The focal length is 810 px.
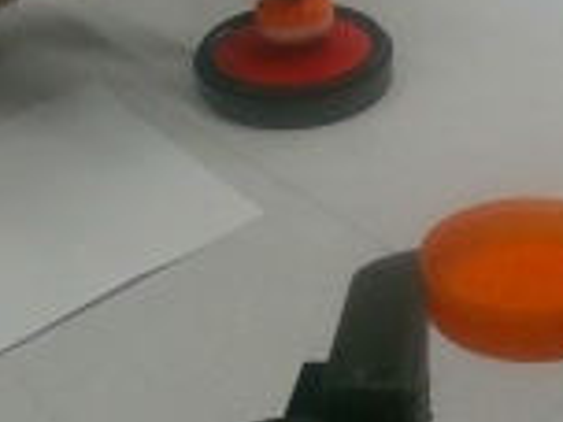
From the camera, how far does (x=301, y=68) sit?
28.0 centimetres

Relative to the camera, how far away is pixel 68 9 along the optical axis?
36.5 centimetres

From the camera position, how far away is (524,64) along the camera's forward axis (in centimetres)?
29.0

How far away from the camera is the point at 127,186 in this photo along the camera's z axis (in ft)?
0.852

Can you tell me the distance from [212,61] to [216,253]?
0.089m

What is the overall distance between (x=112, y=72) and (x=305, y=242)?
126mm

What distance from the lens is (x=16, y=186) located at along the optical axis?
0.875 ft

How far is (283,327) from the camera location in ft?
0.668

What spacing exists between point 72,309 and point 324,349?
0.221 ft

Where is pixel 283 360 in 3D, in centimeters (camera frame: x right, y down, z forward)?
(0.1, 3.6, 19.5)

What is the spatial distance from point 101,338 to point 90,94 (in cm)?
12.2

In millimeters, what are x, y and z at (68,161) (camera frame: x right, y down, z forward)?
(-64, -15, 274)

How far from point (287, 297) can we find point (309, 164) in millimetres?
59

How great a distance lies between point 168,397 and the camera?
0.192m

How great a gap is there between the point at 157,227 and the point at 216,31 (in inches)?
3.81

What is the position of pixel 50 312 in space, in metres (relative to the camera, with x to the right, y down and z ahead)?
(-0.057, 0.027, 0.220)

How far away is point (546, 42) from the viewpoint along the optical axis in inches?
11.85

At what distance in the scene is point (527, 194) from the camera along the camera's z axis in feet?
0.758
